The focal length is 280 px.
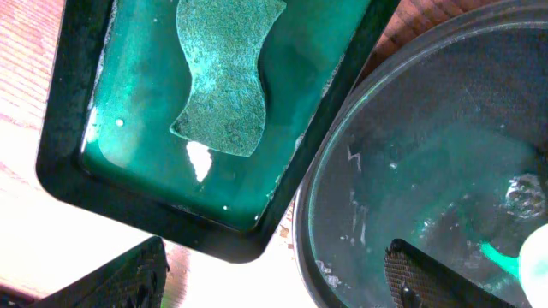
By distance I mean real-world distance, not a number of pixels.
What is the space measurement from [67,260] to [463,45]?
41.4cm

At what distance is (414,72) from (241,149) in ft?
0.49

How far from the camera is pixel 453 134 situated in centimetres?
23.8

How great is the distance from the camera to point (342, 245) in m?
0.28

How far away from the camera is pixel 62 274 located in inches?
11.45

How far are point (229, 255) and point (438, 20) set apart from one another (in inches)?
9.94

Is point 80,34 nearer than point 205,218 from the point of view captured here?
Yes

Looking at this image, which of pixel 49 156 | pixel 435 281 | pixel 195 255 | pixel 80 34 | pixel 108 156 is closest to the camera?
pixel 435 281

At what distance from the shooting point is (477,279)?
0.29m

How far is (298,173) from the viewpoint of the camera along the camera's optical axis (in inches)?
8.96

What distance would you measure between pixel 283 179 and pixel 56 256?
0.25m

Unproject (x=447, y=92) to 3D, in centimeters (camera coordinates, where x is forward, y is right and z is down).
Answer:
(22.4, 13.9, -5.0)

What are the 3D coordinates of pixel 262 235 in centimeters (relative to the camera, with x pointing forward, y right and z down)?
(24.7, -1.3, 7.3)

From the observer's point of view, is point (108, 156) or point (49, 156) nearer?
point (49, 156)

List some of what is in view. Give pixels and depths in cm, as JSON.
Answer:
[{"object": "sponge", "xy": [227, 78], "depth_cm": 19.9}, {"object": "small green tray", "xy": [69, 103], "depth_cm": 20.4}]

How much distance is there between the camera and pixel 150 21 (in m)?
0.21

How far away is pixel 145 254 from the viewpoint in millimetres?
83

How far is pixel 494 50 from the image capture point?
0.694 ft
